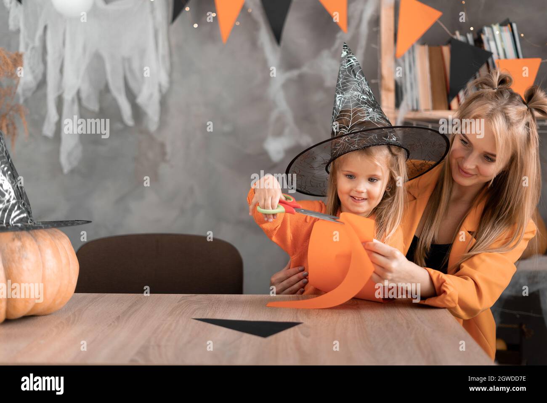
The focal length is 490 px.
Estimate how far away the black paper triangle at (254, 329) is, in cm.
93.2
